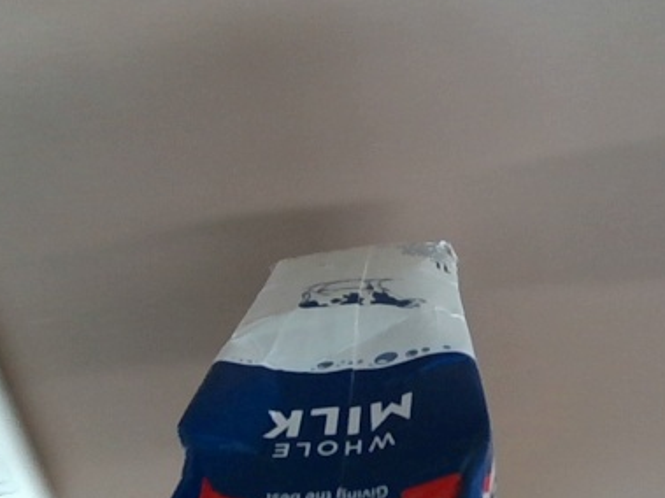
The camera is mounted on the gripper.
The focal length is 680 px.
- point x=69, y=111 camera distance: 0.397 m
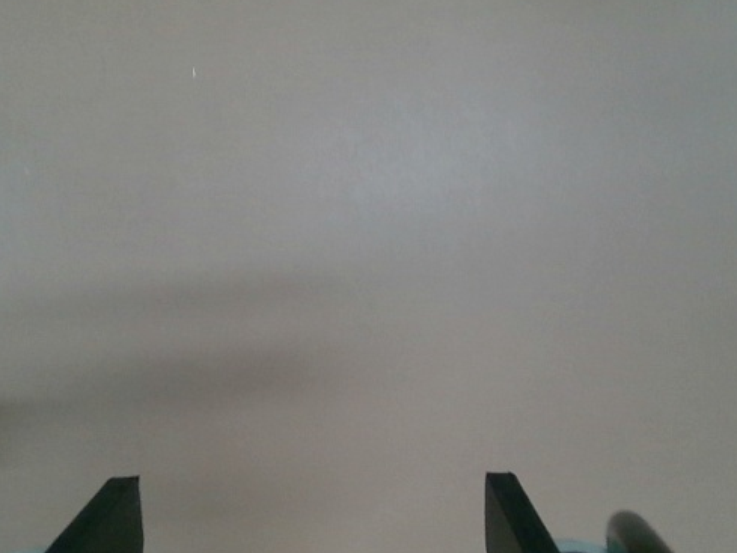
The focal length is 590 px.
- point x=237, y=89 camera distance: 0.604 m
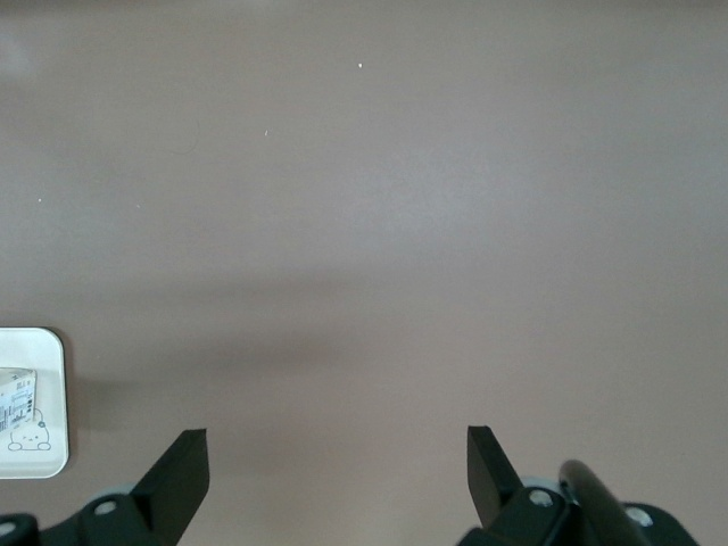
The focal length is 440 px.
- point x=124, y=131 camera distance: 0.594 m
